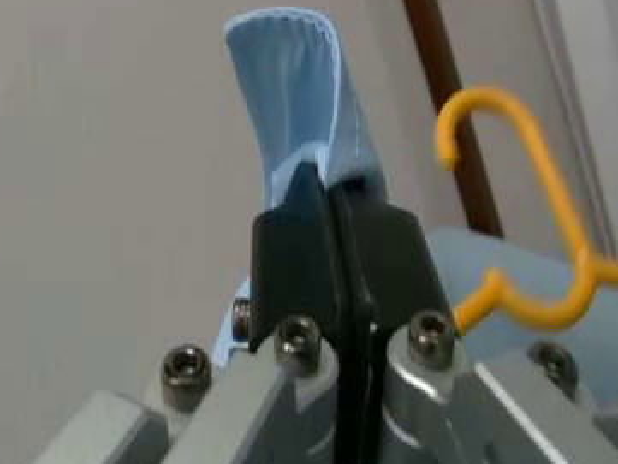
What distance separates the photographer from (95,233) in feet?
2.01

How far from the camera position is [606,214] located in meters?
1.19

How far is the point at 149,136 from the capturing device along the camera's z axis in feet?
2.17

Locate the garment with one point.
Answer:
(300, 105)

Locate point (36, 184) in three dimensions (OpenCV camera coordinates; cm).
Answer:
(-29.7, -3.9, 57.7)

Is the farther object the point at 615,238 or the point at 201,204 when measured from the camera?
the point at 615,238

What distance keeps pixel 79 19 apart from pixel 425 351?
62.6 cm

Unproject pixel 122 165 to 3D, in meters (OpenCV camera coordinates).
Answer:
(-0.222, -0.059, 0.637)

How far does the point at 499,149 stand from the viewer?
1067mm

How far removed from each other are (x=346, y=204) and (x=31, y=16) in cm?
57.3

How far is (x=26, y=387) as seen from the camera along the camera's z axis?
22.13 inches

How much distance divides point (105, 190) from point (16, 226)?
100 millimetres

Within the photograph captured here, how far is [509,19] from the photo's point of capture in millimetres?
1099

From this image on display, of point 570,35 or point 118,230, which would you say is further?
point 570,35

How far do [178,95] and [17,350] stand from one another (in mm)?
293

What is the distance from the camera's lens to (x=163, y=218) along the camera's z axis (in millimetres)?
665

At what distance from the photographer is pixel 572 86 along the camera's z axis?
3.812 feet
